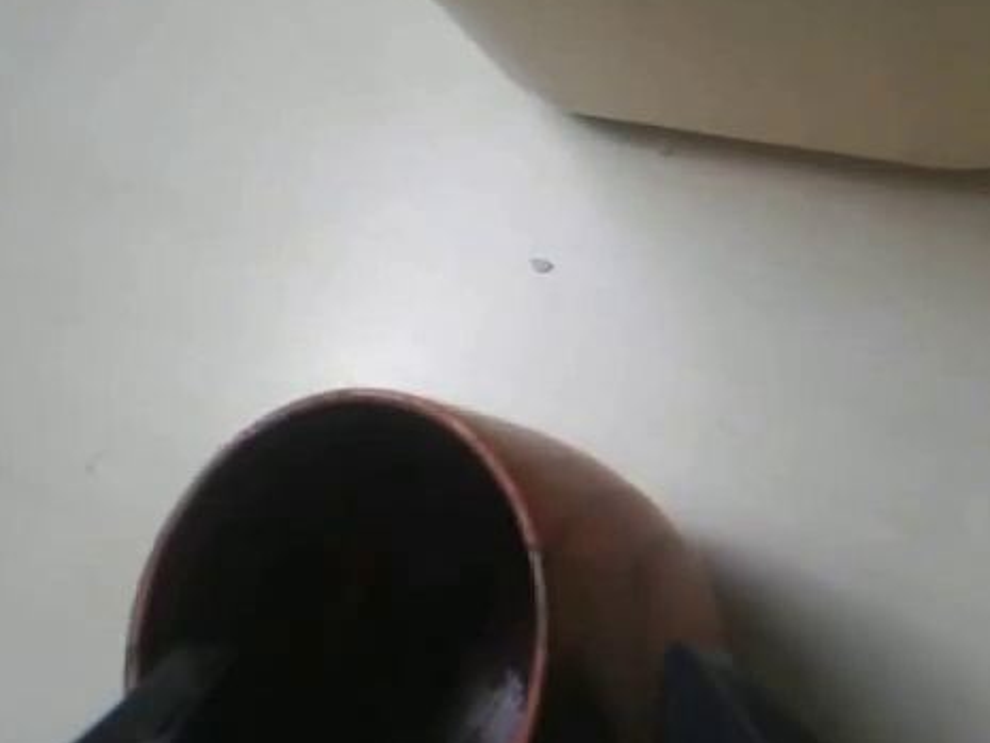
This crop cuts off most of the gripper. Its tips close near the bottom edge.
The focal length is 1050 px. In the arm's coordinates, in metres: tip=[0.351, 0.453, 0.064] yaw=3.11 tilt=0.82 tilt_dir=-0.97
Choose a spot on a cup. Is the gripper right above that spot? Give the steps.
Cup: at (420, 633)
Where the gripper would land: (685, 729)
Error right in the picture ≈ -0.041 m
Error up in the picture ≈ 0.017 m
Picture right, in the arm's axes = (cos(yaw), sin(yaw)) = (cos(3.11), sin(3.11)) = (-1.000, 0.032)
Picture up, in the arm's axes = (-sin(yaw), cos(yaw)) = (-0.032, -1.000)
Move = error right × picture right + error up × picture up = -0.041 × (-1.000, 0.032) + 0.017 × (-0.032, -1.000) = (0.040, -0.018) m
Target = tip + move = (0.351, 0.453) + (0.040, -0.018) = (0.391, 0.435) m
Distance to move = √(0.040² + (-0.018)²) = 0.044 m
Lined up (within 0.02 m)? 0.044 ≥ 0.02, so no
